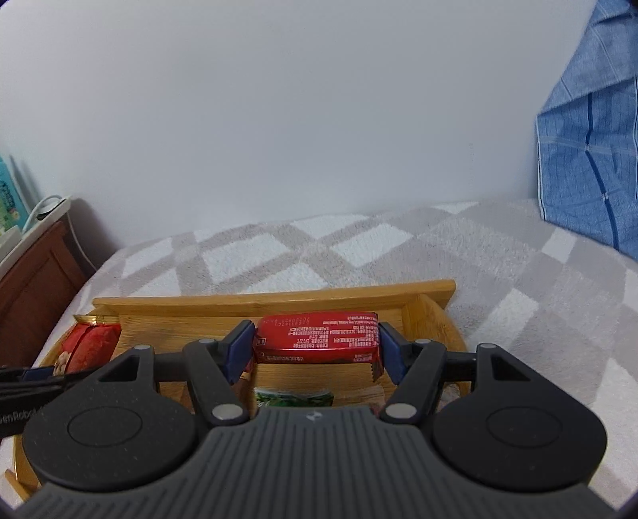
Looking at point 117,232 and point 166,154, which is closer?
point 166,154

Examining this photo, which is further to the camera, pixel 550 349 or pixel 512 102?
pixel 512 102

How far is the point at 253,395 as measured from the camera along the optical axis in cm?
18.4

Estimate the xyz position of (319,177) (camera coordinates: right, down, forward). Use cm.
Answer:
(0.5, -11.2, 41.6)

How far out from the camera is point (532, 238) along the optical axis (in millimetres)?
283

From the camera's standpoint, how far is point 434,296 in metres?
0.21

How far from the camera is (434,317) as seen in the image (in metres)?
0.19

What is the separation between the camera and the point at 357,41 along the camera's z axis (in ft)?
0.97

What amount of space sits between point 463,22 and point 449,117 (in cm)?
14.1

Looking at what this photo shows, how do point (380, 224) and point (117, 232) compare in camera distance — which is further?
point (117, 232)

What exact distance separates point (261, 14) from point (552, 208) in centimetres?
45.9

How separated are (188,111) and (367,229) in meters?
0.30

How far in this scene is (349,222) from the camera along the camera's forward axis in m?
0.39

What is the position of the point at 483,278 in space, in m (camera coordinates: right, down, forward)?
(0.158, 0.022, 0.249)

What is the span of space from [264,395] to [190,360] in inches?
3.96

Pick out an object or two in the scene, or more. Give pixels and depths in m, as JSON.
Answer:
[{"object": "red snack bar", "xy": [316, 337], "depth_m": 0.132}]

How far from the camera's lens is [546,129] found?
30.8 cm

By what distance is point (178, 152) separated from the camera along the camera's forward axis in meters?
0.40
